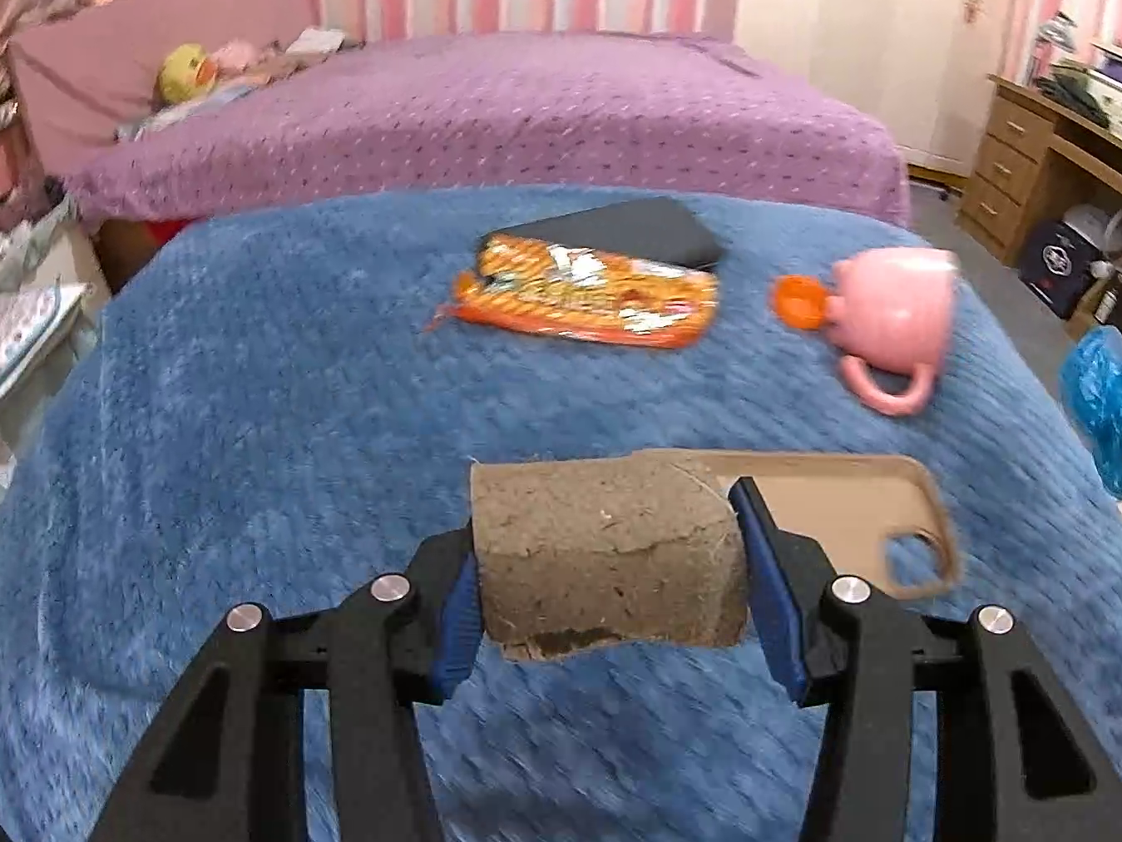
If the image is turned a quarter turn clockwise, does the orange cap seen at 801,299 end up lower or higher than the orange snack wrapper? Lower
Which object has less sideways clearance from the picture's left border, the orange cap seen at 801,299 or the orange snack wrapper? The orange snack wrapper
